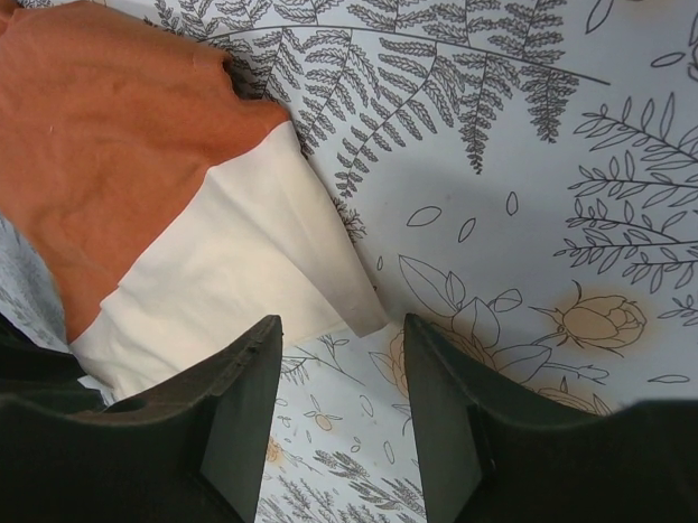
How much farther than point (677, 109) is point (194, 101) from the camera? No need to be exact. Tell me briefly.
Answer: 2 inches more distance.
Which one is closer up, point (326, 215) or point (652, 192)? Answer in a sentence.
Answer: Point (652, 192) is closer.
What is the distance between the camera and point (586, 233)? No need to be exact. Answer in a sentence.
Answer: That's 4 inches.
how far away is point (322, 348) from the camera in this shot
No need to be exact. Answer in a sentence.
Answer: I'd say 7 inches.
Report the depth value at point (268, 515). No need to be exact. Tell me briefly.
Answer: Looks like 11 inches.
